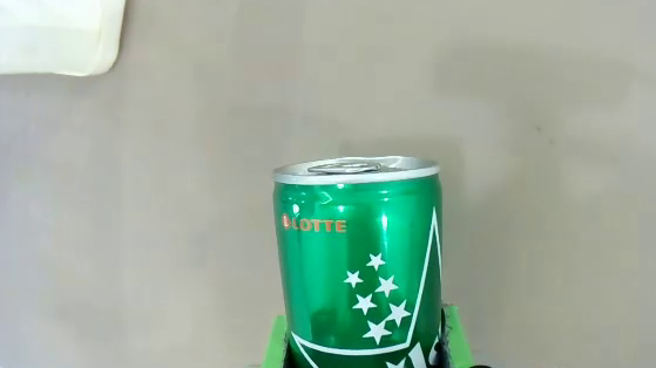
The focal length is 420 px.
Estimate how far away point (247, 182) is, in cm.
19.4
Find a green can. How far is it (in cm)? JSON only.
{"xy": [358, 218], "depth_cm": 10.6}
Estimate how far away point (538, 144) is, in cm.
16.0
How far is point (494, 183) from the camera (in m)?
0.169
